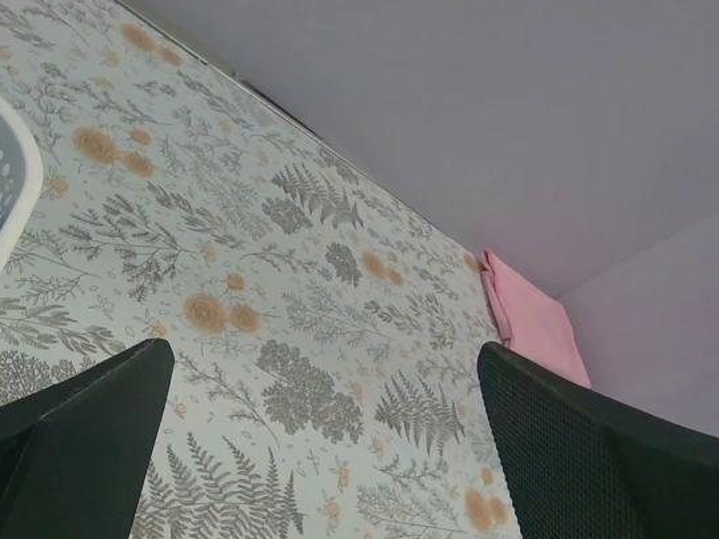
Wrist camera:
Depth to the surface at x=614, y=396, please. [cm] Looks like 93.6 cm.
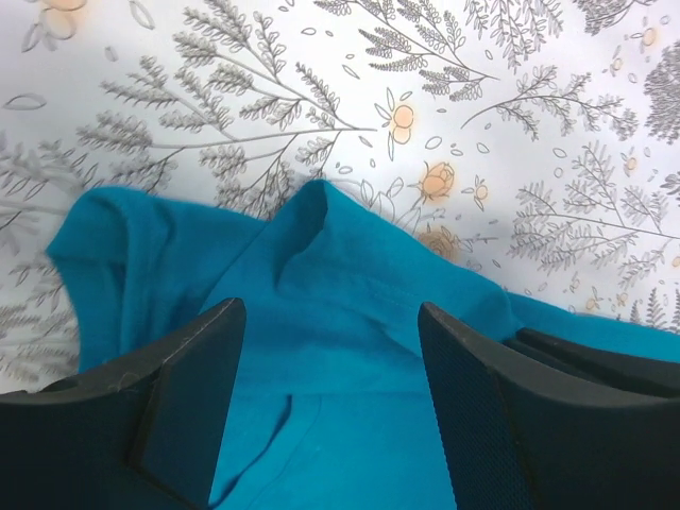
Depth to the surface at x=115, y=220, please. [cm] Looks like 15.3 cm.
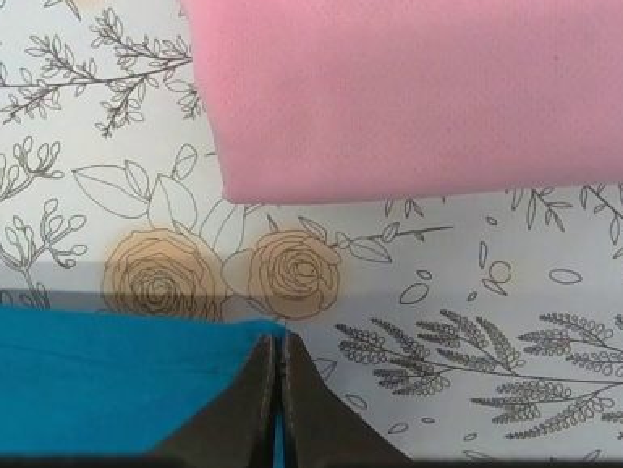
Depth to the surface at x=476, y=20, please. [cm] Looks like 14.2 cm.
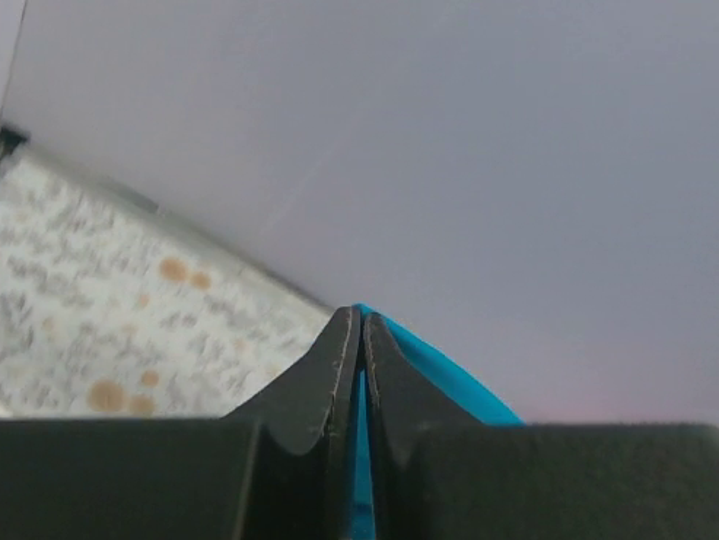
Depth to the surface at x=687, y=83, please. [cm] Looks like 59.0 cm.
